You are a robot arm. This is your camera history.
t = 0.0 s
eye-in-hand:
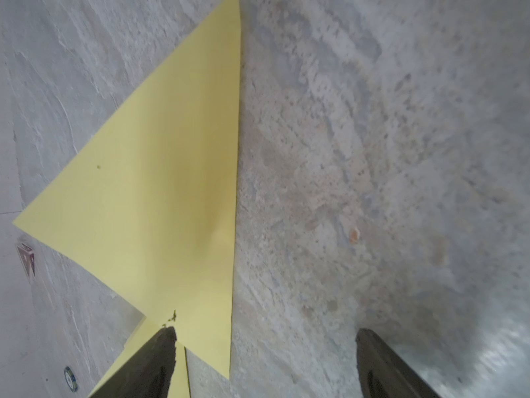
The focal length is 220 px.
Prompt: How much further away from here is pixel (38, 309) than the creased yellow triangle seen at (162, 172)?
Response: about 0.275 m

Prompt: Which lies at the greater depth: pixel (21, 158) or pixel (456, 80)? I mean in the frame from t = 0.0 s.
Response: pixel (21, 158)

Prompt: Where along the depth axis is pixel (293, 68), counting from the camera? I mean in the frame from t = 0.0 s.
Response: about 0.100 m

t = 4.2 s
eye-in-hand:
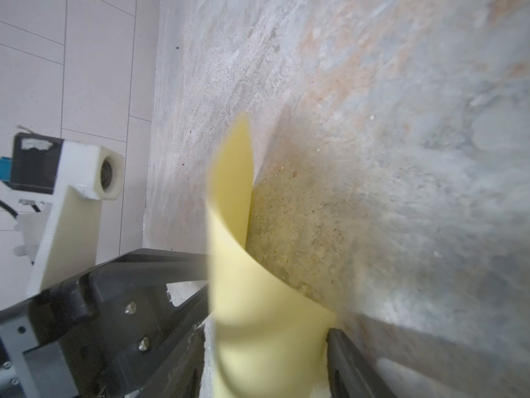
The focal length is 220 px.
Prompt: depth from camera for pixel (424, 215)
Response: about 0.076 m

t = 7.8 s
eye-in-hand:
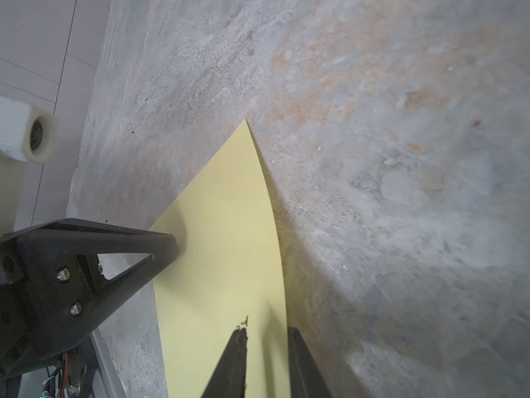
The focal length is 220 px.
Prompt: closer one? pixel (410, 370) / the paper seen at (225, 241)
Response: pixel (410, 370)

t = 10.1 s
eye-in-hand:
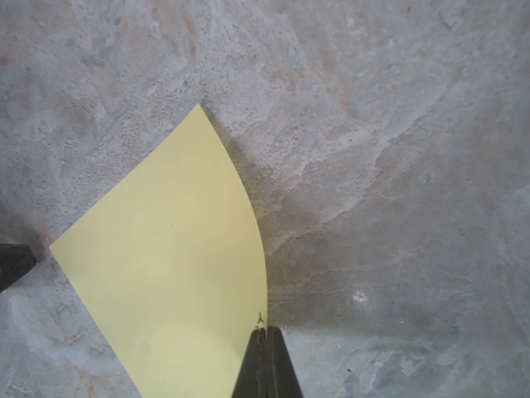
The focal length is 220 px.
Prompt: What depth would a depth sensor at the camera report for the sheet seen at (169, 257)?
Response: about 0.137 m

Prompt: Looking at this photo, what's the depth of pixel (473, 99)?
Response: about 0.118 m

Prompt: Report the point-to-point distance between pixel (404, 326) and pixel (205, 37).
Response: about 0.196 m

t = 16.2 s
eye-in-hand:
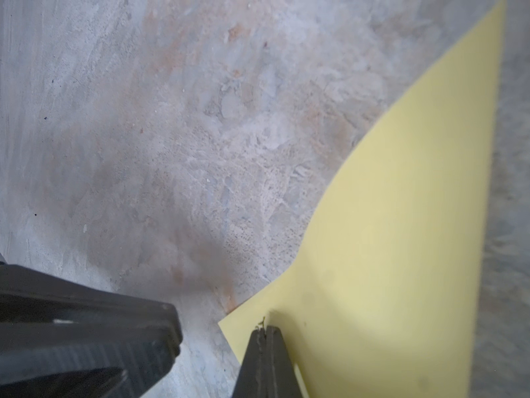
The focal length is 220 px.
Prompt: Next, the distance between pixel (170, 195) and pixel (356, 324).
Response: about 0.118 m

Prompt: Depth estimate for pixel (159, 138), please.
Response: about 0.147 m

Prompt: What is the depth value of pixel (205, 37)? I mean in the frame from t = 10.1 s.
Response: about 0.139 m

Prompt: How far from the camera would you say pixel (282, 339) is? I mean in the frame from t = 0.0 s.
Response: about 0.125 m

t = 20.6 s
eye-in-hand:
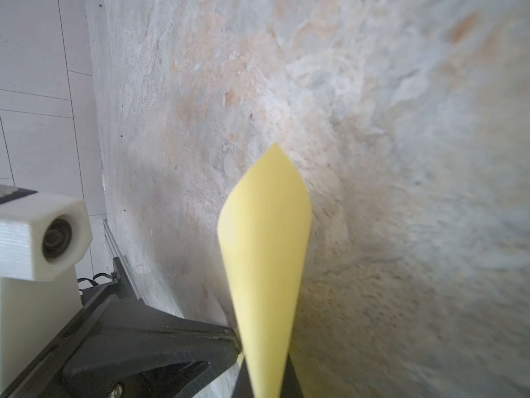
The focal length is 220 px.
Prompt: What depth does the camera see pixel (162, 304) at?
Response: about 0.260 m

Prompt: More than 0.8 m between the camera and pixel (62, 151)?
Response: no

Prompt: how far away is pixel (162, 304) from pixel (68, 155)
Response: about 0.552 m

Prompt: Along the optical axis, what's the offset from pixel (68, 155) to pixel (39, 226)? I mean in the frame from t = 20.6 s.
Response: about -0.490 m

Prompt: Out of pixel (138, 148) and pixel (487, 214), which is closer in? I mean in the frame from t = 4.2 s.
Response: pixel (487, 214)

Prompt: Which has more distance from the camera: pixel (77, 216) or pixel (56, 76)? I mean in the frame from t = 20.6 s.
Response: pixel (56, 76)

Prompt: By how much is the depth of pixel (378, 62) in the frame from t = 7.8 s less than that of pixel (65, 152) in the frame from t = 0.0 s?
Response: 0.127 m

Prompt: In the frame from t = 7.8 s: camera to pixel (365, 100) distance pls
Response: about 0.103 m

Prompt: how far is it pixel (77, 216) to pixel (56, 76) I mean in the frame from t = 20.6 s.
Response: about 0.637 m

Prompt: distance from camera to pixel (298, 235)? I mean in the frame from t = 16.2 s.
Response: about 0.092 m

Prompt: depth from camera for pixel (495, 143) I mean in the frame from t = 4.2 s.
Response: about 0.065 m

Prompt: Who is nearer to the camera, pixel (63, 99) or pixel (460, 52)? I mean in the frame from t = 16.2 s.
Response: pixel (460, 52)

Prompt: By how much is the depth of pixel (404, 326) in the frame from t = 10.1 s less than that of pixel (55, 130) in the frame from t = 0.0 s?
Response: 0.110 m

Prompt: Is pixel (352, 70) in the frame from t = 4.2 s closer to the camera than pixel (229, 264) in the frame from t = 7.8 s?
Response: yes

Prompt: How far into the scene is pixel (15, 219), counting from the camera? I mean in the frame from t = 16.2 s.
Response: about 0.351 m

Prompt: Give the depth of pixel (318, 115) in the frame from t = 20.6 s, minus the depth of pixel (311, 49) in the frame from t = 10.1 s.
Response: -0.048 m

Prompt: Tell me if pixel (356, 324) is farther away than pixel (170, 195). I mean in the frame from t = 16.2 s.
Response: no

